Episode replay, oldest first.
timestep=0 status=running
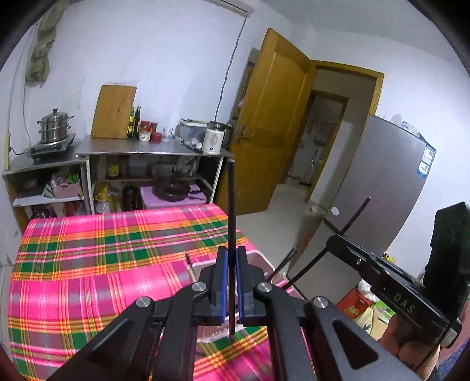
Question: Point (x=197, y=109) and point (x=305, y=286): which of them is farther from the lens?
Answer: point (x=197, y=109)

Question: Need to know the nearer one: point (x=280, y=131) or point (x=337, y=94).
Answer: point (x=280, y=131)

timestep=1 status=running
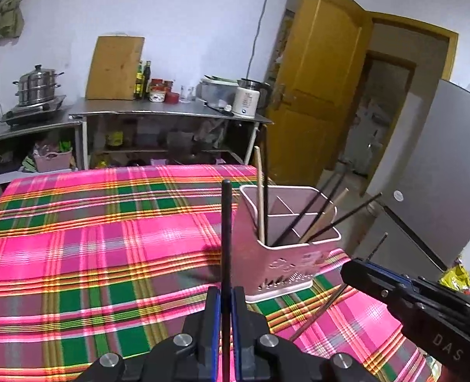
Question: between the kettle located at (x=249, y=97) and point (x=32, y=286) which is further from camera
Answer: the kettle located at (x=249, y=97)

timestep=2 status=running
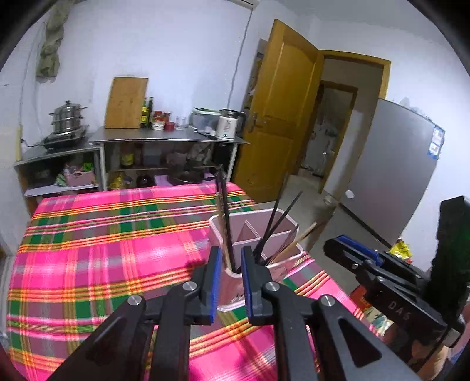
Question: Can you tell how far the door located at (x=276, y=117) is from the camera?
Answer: 1.54 m

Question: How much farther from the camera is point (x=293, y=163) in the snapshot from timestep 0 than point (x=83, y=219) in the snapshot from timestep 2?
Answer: 3.16 m

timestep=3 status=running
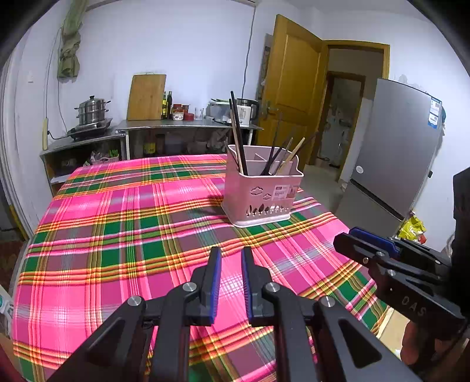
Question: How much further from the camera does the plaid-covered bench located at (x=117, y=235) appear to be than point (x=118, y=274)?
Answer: 0.06 m

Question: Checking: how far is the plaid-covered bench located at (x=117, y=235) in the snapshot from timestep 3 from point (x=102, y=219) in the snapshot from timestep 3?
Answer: 0.07 m

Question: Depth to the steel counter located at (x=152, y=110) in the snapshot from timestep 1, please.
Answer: 1.18 m

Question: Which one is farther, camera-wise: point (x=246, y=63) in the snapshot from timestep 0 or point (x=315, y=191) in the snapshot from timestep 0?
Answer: point (x=315, y=191) in the snapshot from timestep 0

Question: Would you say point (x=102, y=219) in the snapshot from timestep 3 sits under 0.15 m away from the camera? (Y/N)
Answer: N

